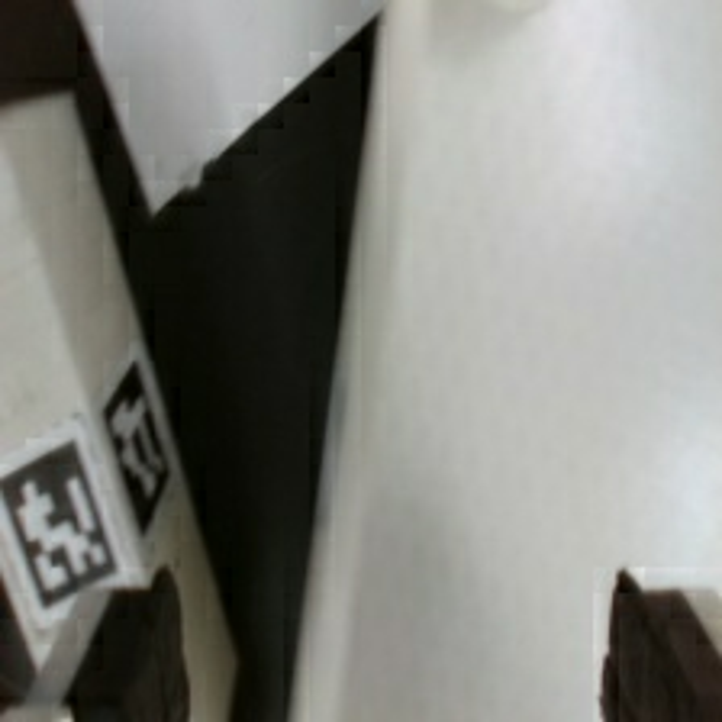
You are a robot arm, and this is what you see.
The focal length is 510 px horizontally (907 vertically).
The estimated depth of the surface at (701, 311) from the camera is 14.0 cm.
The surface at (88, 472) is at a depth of 11.4 cm.
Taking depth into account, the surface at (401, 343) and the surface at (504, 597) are 5.5 cm apart.
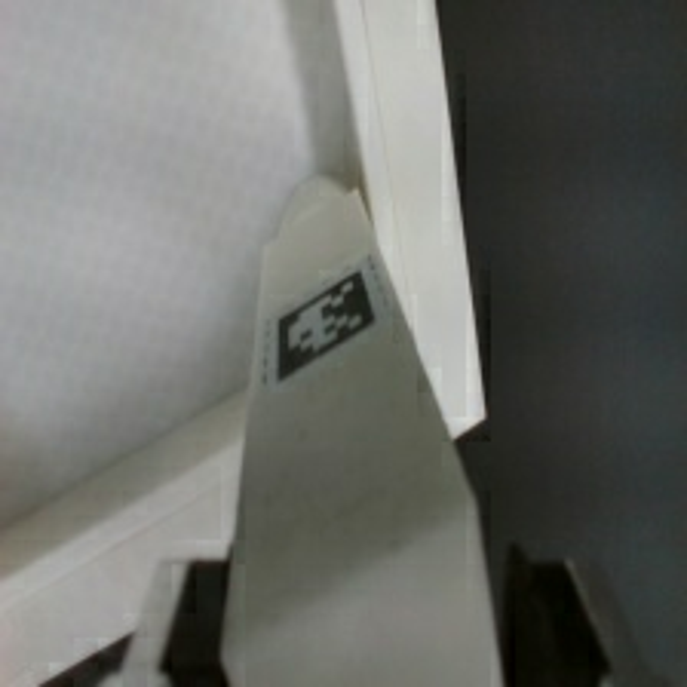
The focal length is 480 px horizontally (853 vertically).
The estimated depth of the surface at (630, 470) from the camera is 22.2 cm.
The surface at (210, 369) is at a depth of 18.9 cm.
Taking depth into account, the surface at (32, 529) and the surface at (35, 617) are 2.1 cm apart.
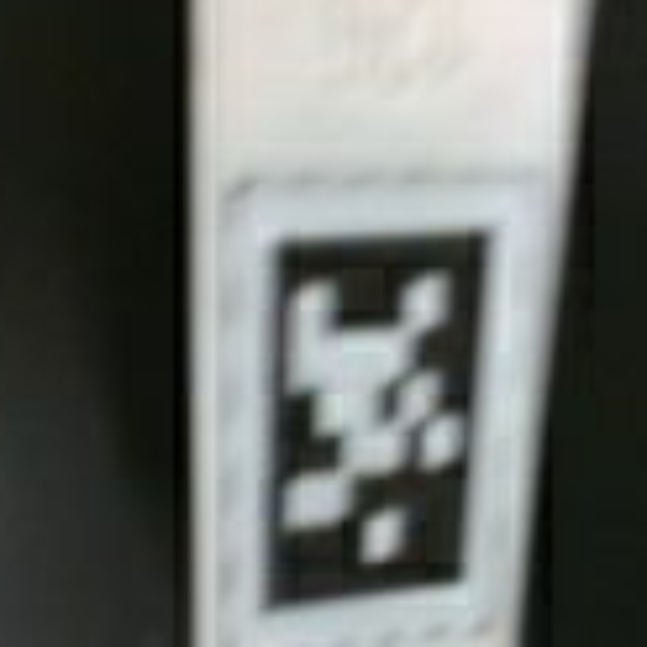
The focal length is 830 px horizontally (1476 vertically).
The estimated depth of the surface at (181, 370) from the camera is 10.0 cm.
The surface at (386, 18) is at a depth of 6.4 cm.
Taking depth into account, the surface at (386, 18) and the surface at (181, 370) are 4.5 cm apart.
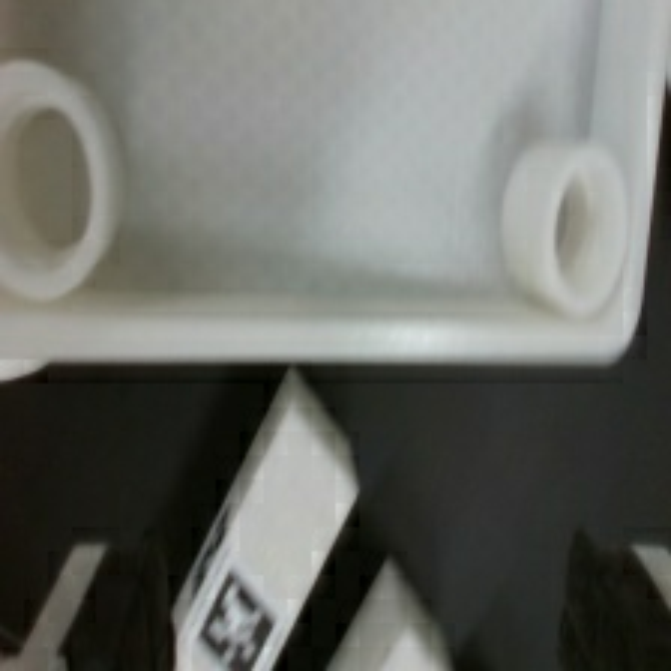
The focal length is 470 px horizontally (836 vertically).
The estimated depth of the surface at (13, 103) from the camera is 11.6 cm.
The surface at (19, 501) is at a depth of 18.1 cm.
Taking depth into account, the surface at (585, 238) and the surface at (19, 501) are 21.9 cm apart.
